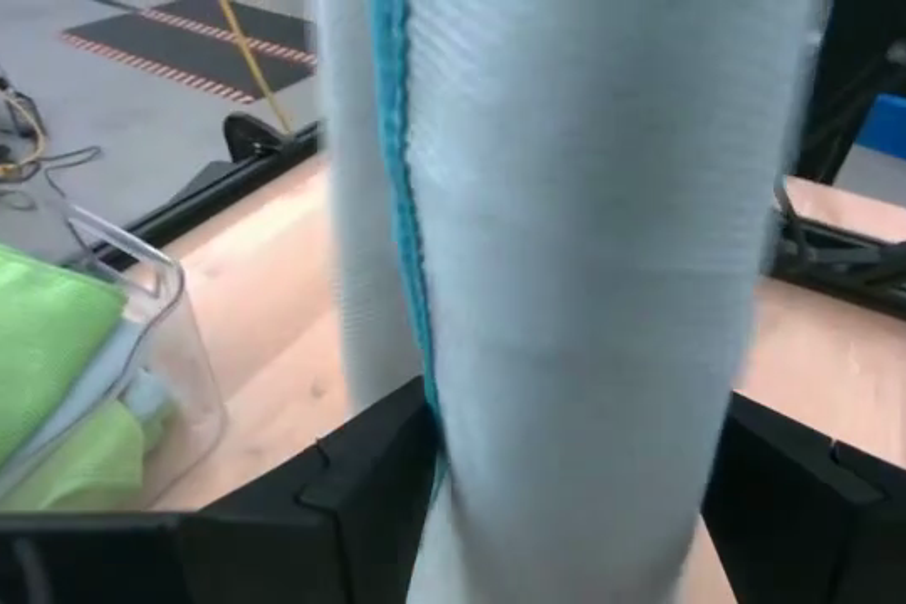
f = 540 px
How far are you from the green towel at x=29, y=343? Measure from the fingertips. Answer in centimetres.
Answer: 26.8 centimetres
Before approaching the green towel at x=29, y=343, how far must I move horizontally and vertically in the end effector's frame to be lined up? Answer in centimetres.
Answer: 23.1 centimetres left, 4.4 centimetres down
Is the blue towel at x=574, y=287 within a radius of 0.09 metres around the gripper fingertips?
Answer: Yes
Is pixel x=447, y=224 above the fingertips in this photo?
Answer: Yes
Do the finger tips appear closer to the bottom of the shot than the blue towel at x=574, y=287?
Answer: Yes
